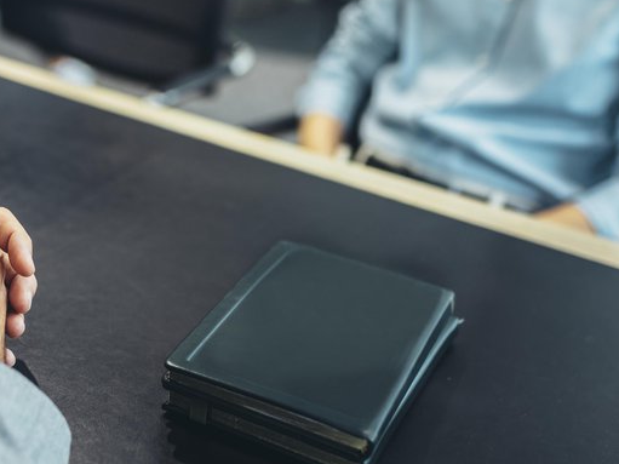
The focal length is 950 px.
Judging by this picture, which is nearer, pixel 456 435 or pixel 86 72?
pixel 456 435

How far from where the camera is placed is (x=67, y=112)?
4.17 feet

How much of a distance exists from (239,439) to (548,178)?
1007 mm

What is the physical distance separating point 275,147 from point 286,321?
494 millimetres

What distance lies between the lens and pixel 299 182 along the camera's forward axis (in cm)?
116

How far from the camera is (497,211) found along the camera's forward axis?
1184 millimetres

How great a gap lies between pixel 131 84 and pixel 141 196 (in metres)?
1.03

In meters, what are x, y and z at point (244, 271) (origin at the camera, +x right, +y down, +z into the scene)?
(-0.06, 0.04, 0.94)

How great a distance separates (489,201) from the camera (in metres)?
1.54

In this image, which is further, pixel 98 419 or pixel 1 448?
pixel 98 419

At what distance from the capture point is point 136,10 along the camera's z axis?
6.33 feet

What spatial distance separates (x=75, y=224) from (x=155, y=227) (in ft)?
0.27

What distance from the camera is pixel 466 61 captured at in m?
1.68

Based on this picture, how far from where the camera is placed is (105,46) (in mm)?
1985

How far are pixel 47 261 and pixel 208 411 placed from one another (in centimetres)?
28

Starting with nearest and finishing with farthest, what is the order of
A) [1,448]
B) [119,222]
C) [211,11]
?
[1,448]
[119,222]
[211,11]

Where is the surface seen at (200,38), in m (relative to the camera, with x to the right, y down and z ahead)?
(-0.22, -0.38, 1.87)

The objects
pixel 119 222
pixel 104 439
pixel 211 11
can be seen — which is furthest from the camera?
pixel 211 11

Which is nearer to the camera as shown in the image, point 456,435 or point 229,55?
point 456,435

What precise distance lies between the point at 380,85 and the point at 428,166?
0.18 m

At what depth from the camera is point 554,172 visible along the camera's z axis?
1629 millimetres

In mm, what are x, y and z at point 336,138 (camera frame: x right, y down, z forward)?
(47, -167, 1701)

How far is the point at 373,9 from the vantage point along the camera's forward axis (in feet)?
5.85
